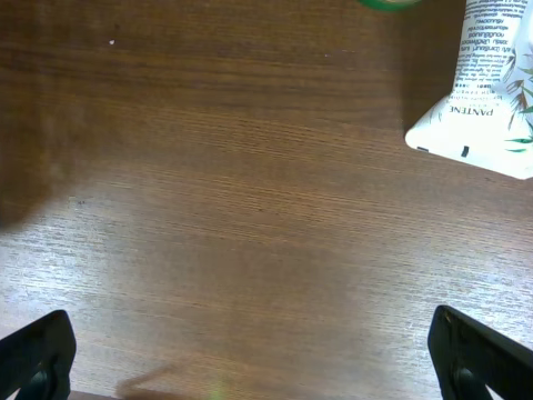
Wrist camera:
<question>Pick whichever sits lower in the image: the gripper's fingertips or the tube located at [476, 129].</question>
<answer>the gripper's fingertips</answer>
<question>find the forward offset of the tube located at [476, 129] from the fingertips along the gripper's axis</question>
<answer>13.1 cm</answer>
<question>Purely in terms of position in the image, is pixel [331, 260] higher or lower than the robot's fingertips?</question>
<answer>higher</answer>
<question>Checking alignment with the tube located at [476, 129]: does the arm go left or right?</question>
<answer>right</answer>
